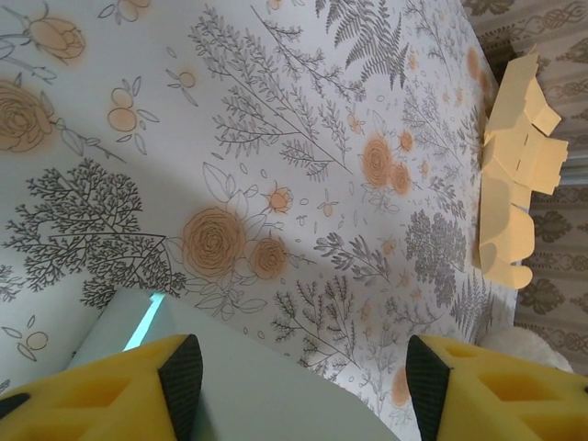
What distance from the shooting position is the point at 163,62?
18.0 cm

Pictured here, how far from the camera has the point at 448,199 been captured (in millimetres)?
418

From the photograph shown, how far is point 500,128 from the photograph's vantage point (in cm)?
43.9

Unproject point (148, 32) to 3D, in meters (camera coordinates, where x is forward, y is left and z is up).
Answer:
(0.174, 0.073, 0.093)

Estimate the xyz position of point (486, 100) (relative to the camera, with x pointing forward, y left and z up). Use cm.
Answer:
(50.3, -26.8, 17.1)

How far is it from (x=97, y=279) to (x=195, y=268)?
0.159 feet

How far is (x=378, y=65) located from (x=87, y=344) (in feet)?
0.975

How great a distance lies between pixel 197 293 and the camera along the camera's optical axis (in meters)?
0.196

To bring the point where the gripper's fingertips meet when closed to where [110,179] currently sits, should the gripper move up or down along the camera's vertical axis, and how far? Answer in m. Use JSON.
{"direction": "up", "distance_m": 0.053}

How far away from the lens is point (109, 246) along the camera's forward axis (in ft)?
0.540

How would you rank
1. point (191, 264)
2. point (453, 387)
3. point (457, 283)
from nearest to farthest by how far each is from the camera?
point (453, 387), point (191, 264), point (457, 283)

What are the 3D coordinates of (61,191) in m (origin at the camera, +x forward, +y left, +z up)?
(0.151, 0.100, 0.013)

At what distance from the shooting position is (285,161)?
23.9 cm

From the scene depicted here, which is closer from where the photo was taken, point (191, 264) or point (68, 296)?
point (68, 296)

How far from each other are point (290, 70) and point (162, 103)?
98mm

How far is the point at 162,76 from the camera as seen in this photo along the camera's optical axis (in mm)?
180

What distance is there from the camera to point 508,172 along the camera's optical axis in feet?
1.869

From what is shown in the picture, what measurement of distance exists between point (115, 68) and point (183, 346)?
14.1 cm

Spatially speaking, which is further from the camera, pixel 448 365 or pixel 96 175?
pixel 96 175

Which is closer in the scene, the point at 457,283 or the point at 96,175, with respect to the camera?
the point at 96,175

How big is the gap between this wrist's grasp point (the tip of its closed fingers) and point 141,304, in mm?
97

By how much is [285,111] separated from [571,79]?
0.530 m

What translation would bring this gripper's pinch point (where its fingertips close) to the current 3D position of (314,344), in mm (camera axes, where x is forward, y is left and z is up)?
(169, -11, -56)

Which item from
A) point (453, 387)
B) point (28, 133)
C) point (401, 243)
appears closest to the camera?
point (453, 387)

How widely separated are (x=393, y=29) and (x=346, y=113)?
0.114m

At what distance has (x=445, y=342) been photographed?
0.084m

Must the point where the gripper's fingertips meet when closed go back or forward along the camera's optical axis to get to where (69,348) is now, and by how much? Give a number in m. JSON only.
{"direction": "forward", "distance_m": 0.060}
